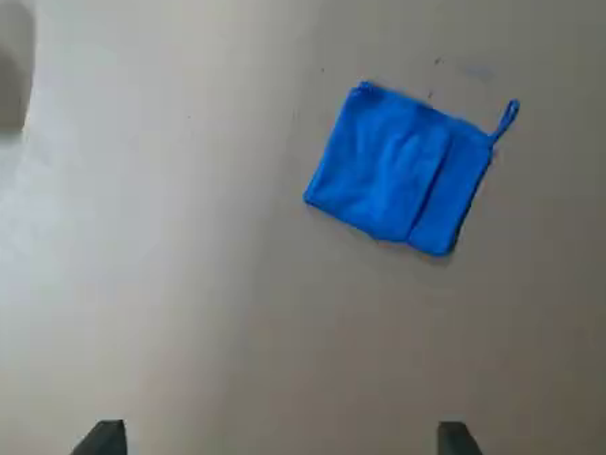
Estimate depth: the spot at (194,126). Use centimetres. 58.8
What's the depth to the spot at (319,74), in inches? 22.6
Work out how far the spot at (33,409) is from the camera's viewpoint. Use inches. 25.6
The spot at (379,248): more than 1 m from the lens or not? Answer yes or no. no
